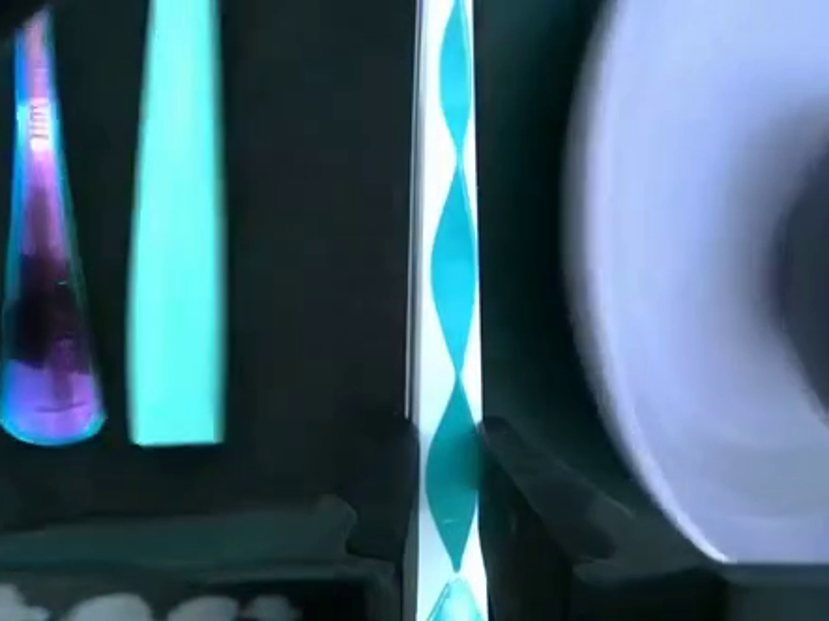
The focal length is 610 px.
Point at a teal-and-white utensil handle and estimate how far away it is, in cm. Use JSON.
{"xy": [444, 307], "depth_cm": 11.7}
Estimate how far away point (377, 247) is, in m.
0.158
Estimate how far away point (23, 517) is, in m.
0.138
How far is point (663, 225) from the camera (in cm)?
19.8
